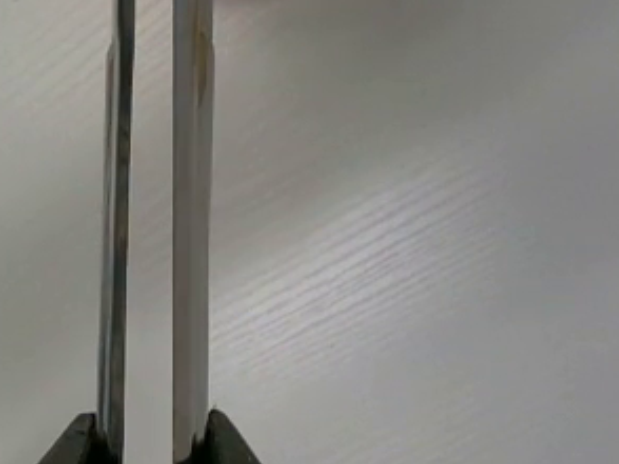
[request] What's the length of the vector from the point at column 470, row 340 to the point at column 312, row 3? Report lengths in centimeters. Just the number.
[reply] 13.7
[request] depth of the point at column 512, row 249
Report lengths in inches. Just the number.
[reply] 12.5
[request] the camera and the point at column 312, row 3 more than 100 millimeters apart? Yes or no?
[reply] yes
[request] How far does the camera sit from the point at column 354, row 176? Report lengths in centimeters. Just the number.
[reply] 31.3
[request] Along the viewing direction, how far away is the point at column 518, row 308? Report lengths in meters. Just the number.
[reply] 0.322
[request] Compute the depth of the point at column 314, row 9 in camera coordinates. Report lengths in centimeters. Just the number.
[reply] 30.0
